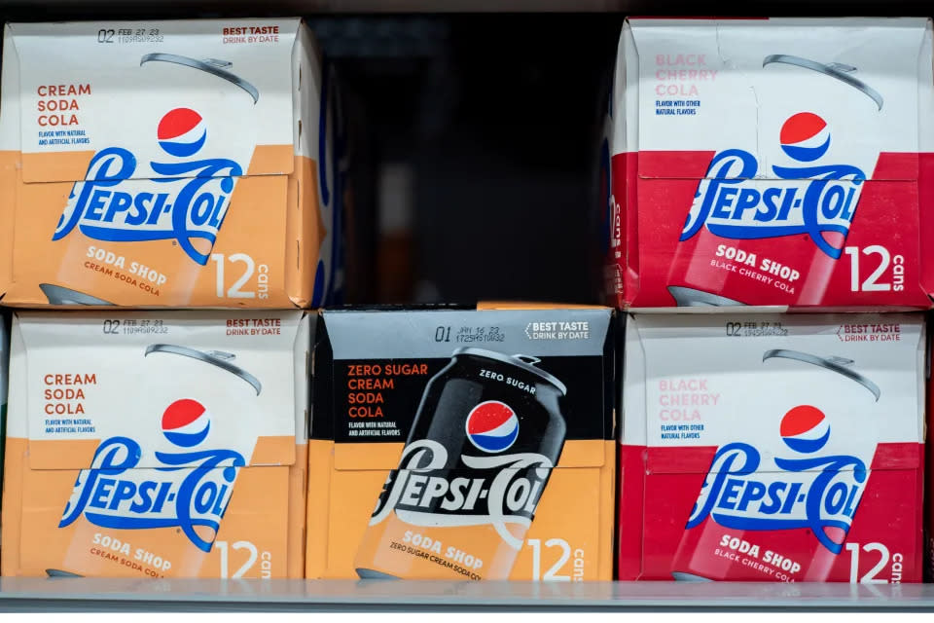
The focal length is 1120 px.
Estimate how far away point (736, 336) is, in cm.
47.4
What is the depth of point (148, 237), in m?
0.470
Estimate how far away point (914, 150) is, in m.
0.464
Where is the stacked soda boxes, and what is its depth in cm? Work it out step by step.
Position in the image: (463, 445)
Endpoints: (311, 459), (612, 430)
Apparent size = √((612 − 311)² + (459 − 430)²) = 302 px
Real size ≈ 12.8 cm
Depth = focal length × real size ÷ apparent size = 1120 × 12.8 ÷ 302 = 47.5 cm
